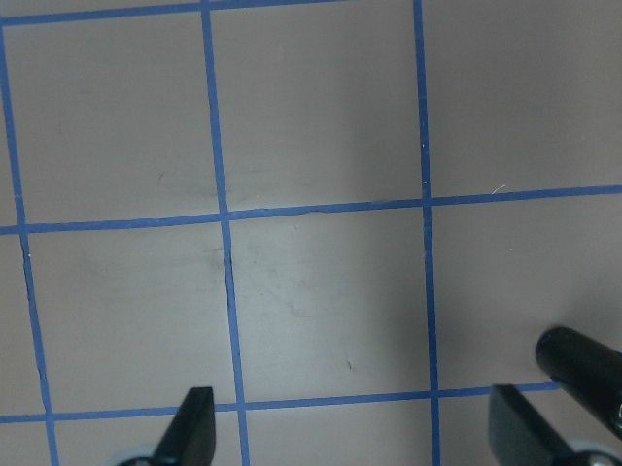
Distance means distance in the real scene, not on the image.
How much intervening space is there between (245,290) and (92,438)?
273mm

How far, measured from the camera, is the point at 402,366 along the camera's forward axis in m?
0.556

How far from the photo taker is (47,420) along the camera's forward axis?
0.563 metres

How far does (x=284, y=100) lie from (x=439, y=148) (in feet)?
0.625

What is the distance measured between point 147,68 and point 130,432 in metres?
0.446

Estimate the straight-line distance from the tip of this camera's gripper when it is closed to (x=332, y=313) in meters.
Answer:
0.391

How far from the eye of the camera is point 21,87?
520 millimetres

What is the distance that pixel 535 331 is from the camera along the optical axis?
553 mm

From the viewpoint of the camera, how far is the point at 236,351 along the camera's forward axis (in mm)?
554

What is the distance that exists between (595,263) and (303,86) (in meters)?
0.410

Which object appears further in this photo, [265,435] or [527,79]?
[265,435]

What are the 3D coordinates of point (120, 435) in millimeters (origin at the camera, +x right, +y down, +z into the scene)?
(-246, 257, 565)

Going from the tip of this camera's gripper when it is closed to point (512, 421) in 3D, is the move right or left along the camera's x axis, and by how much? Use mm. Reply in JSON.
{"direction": "right", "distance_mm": 44}

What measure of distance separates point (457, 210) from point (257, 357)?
0.302m

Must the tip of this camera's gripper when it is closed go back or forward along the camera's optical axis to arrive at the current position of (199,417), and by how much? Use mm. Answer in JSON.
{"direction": "back", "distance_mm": 32}

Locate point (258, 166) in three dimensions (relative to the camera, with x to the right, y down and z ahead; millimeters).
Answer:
(-68, -78, 530)

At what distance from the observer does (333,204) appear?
1.757 ft

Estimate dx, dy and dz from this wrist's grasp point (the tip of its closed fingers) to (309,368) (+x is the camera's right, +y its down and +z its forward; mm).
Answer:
(-19, 110, 396)

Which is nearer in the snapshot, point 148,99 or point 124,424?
point 148,99

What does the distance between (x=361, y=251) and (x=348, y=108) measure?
170mm

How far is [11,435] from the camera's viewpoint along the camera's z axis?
1.854ft

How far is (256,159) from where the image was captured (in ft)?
1.738

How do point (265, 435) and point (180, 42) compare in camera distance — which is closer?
point (180, 42)

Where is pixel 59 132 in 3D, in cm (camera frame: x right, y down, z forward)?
(-30.0, -11.7, 52.6)

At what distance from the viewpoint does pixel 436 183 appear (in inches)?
21.00
